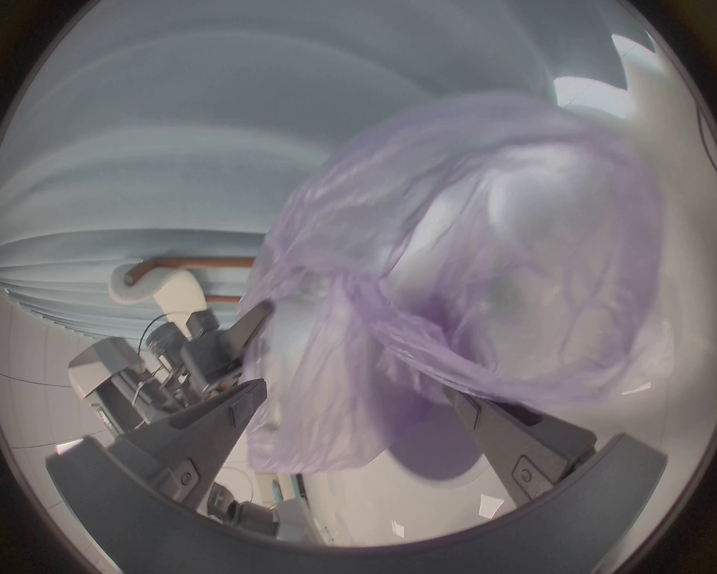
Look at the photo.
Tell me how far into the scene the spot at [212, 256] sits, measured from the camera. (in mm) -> 392 mm
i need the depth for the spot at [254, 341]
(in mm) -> 168 mm
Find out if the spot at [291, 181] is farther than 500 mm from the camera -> no
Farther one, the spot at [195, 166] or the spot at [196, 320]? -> the spot at [195, 166]
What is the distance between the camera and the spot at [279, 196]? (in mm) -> 315 mm
